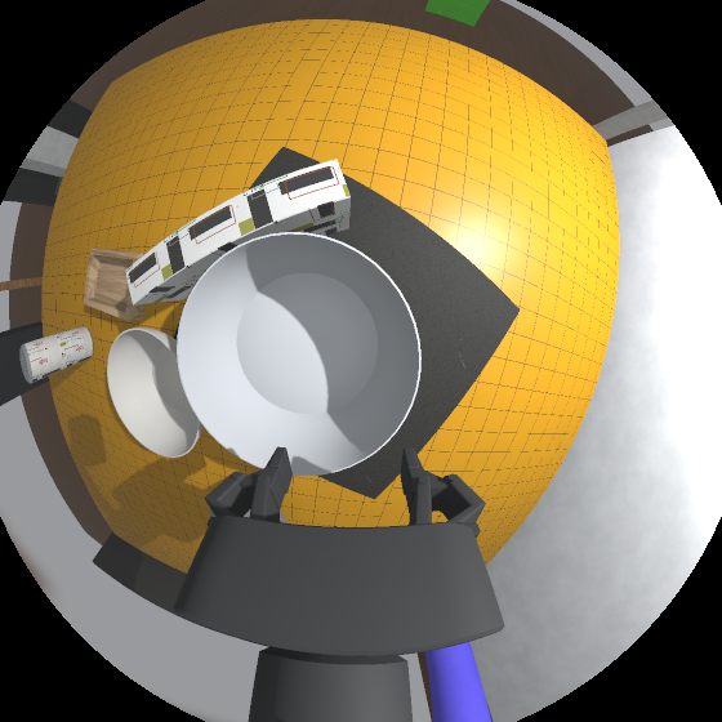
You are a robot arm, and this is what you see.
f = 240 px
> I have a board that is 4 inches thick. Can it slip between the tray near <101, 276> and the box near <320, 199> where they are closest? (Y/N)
N
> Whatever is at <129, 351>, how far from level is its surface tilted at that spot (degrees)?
65 deg
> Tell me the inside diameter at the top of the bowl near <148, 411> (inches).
6 inches
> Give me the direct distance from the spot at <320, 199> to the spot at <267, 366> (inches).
7 inches
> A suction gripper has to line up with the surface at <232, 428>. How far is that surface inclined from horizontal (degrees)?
84 deg
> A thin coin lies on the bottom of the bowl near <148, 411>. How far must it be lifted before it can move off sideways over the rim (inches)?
2 inches
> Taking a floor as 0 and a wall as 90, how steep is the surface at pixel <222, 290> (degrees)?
78 deg
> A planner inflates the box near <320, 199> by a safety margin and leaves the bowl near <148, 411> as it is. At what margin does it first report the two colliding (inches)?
1 inch
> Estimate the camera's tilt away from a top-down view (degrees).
16 deg
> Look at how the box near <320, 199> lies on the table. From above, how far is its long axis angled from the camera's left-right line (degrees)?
17 deg
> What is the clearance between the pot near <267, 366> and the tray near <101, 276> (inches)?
5 inches
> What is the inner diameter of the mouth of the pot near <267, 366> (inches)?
7 inches
